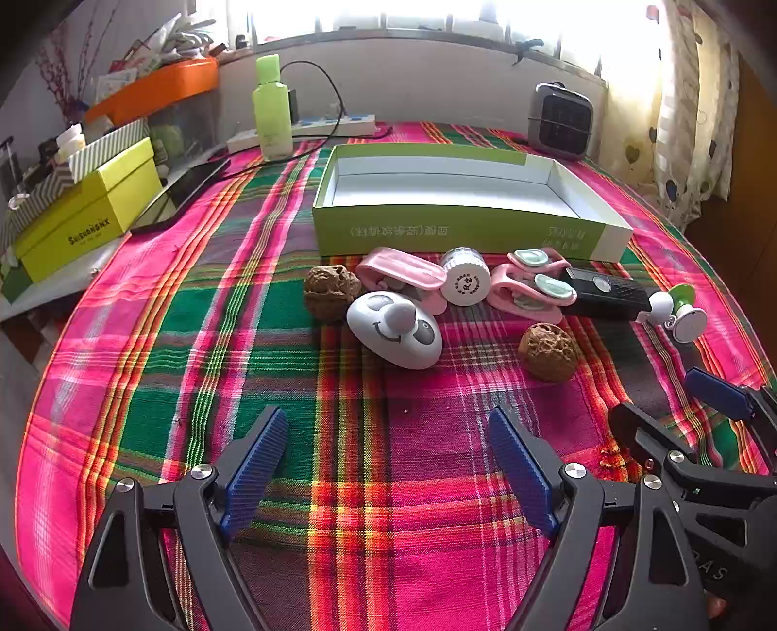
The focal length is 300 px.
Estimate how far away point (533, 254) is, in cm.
15.4
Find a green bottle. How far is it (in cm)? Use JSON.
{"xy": [271, 109], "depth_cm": 28.4}
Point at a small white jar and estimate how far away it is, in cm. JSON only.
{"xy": [465, 277], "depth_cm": 14.4}
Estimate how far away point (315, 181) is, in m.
0.268
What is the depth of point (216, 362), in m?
0.136
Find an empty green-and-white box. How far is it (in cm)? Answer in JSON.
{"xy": [465, 227], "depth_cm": 17.2}
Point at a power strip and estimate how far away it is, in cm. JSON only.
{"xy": [311, 129], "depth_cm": 38.6}
